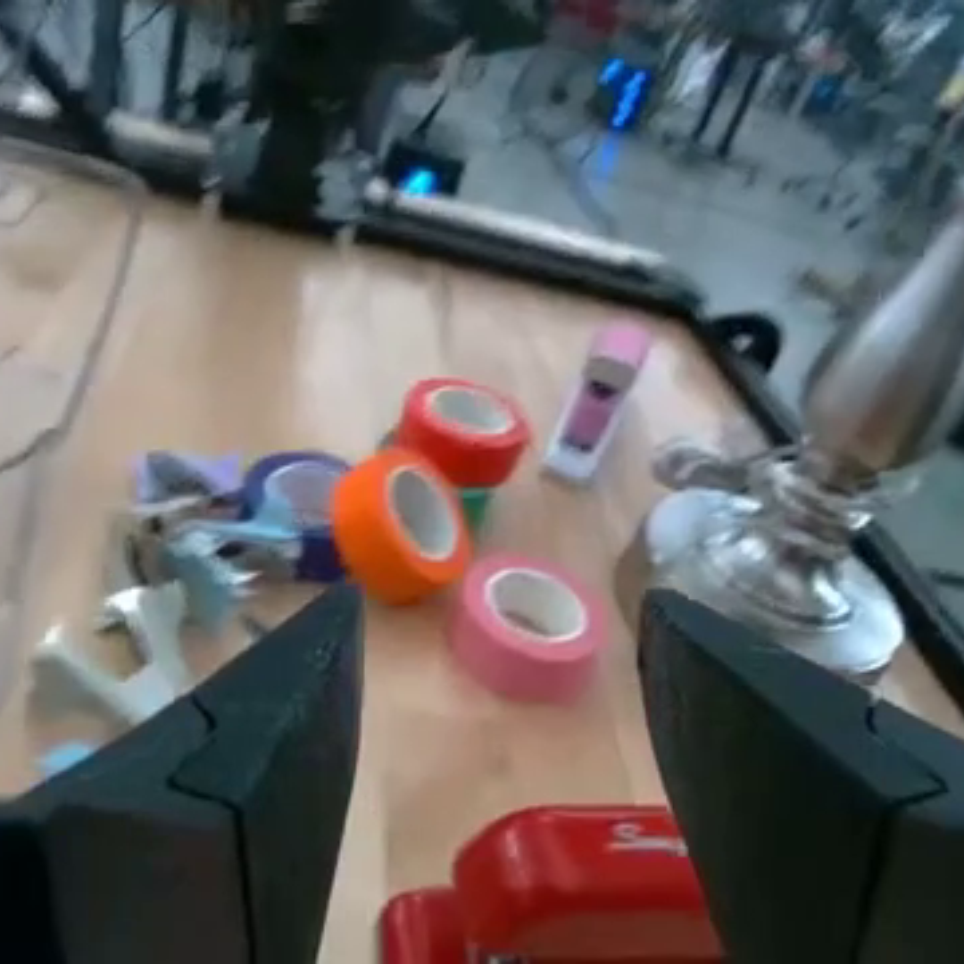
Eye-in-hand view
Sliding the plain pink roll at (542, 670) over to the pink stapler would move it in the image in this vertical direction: up.
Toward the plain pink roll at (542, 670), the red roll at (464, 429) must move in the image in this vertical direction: down.
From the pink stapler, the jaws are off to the left as seen in the photo.
